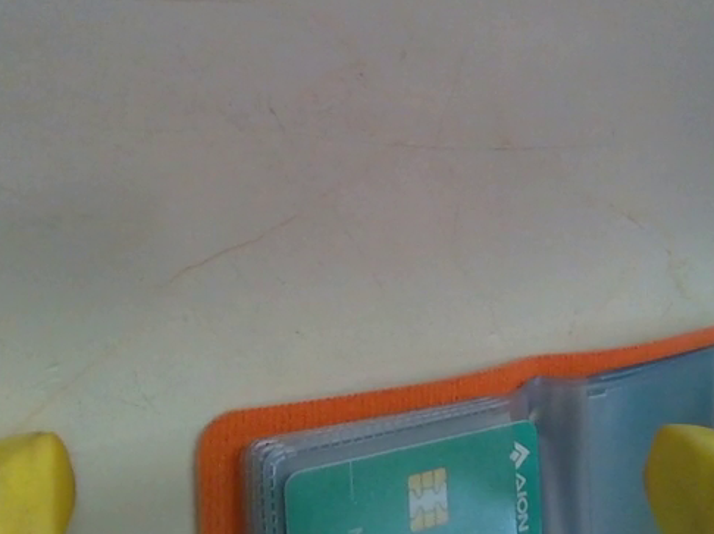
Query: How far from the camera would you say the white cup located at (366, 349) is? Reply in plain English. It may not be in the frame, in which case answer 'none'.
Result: none
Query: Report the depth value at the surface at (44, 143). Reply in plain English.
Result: Roughly 9 centimeters.
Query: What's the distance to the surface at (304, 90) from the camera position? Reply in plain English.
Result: Looks like 11 centimeters.
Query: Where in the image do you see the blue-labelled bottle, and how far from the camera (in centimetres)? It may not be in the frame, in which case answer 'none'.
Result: none
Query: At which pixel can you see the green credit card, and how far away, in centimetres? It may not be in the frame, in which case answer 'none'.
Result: (419, 522), 11 centimeters
